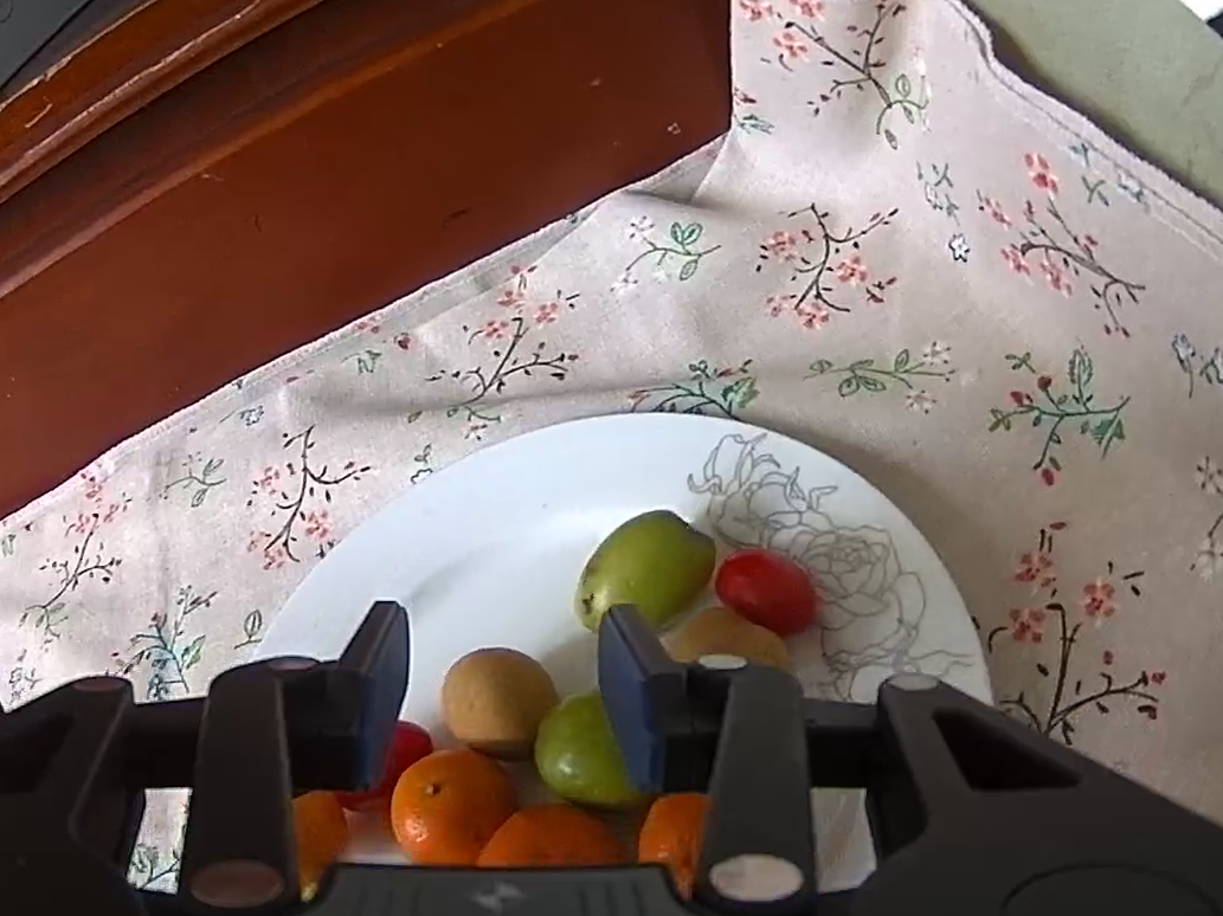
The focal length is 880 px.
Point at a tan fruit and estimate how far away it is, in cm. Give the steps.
Position in the image: (496, 697)
Edges: (471, 746), (521, 652)
Apparent size = sqrt((521 - 471)^2 + (746 - 652)^2) = 106 px
Physical size ≈ 2.6 cm
Distance from the camera = focal length * physical size / apparent size = 880 * 2.6 / 106 = 21.6 cm
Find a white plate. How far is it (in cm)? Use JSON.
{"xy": [483, 553], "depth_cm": 26.0}
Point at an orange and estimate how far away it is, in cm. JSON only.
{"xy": [542, 836], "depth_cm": 17.3}
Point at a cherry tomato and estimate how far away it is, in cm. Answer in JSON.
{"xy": [759, 585], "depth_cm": 19.9}
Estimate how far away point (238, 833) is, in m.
0.063
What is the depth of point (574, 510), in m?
0.255
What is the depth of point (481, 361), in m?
0.325
